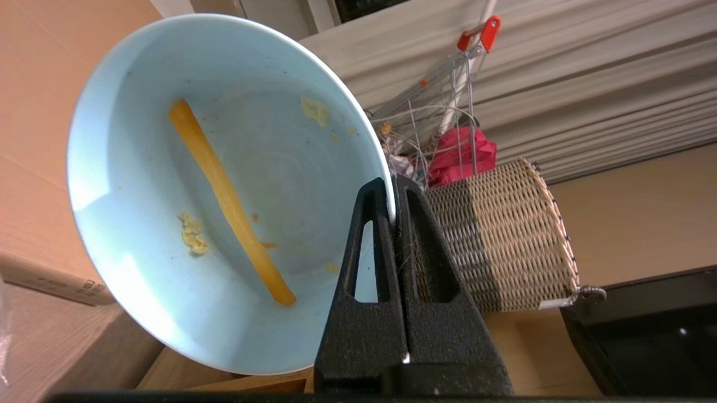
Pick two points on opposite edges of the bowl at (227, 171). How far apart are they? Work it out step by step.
Physical span ≈ 12.1 cm
Edge pixels: (141, 325), (300, 44)
Apparent span = √((300 - 141)² + (325 - 44)²) = 323 px
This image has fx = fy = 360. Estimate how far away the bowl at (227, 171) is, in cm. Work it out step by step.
Distance from the camera = focal length × physical span / apparent span = 360 × 12.1 / 323 = 13.5 cm
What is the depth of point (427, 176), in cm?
110.8
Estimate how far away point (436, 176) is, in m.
1.126
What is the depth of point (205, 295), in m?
0.165
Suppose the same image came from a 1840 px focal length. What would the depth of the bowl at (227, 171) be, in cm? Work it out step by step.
Distance from the camera = focal length × physical span / apparent span = 1840 × 12.1 / 323 = 68.9 cm
